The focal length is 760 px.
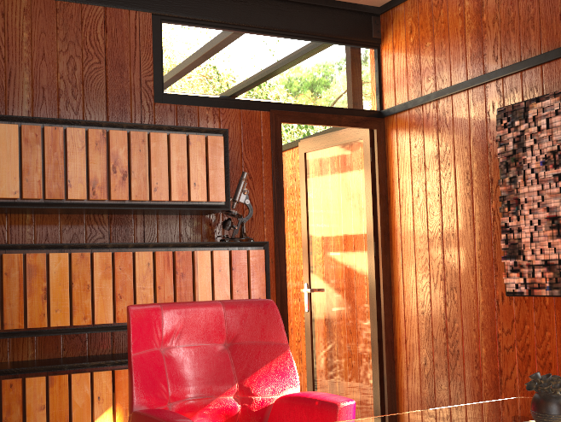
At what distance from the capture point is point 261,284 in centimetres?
362

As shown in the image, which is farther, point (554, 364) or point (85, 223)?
point (85, 223)

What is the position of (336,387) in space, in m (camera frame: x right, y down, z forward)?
(0.34, 1.09, 4.64)

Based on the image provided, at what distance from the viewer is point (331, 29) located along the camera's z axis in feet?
14.2

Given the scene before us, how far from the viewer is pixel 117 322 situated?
327 cm

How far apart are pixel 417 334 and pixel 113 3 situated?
7.69 ft

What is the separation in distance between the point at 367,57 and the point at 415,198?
90cm

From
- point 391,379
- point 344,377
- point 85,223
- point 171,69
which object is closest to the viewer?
point 85,223

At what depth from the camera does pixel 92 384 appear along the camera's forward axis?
3227 millimetres

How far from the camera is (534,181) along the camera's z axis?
11.0ft

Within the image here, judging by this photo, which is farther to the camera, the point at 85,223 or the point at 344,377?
the point at 344,377

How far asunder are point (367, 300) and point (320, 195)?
2.50ft

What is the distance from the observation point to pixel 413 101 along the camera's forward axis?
4172 millimetres

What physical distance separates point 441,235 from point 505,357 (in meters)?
0.73

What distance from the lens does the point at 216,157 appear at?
357 cm

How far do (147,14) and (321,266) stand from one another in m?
1.89

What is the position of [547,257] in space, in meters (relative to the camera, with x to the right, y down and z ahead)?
(1.14, 0.20, 3.27)

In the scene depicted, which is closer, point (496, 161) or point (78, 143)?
point (78, 143)

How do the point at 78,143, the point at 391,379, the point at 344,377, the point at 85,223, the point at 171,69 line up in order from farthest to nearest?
the point at 344,377 > the point at 391,379 > the point at 171,69 > the point at 85,223 > the point at 78,143

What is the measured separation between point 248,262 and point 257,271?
0.06m

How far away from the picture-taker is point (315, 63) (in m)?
4.28

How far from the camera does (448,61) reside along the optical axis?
395cm

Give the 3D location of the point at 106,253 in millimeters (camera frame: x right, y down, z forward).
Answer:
(-759, 185, 3281)
